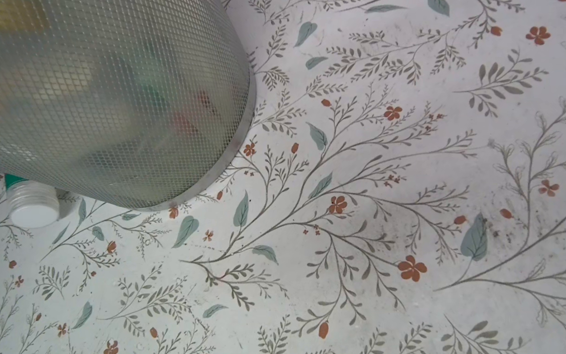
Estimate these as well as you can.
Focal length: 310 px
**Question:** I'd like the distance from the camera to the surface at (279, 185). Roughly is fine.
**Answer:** About 29 centimeters.

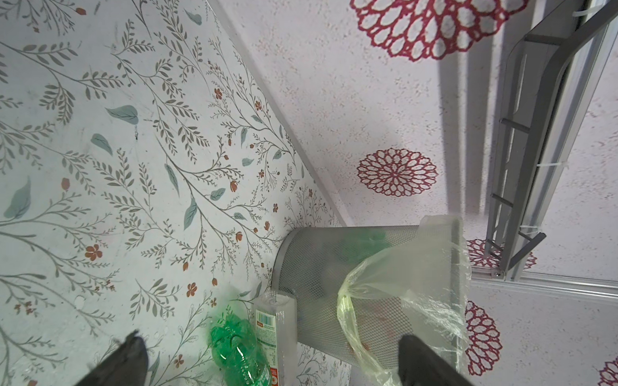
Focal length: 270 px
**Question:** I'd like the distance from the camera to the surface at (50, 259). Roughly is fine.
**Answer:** About 20 centimeters.

